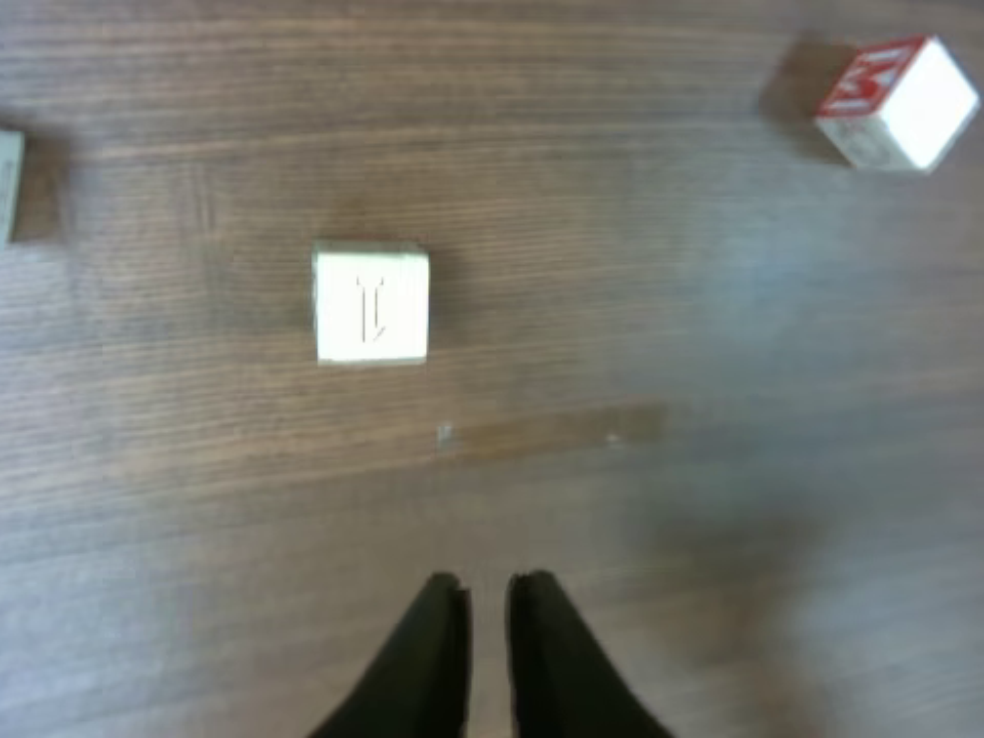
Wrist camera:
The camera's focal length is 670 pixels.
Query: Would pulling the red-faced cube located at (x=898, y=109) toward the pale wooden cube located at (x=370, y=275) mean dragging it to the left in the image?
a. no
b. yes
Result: b.
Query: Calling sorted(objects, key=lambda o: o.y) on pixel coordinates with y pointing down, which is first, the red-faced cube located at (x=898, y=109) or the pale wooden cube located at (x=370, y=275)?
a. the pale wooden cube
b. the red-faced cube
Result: b.
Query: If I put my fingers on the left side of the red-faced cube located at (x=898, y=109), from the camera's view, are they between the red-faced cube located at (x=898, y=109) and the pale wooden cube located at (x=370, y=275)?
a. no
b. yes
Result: b.
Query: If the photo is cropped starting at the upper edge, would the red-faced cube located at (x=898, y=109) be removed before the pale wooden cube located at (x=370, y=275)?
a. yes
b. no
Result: a.
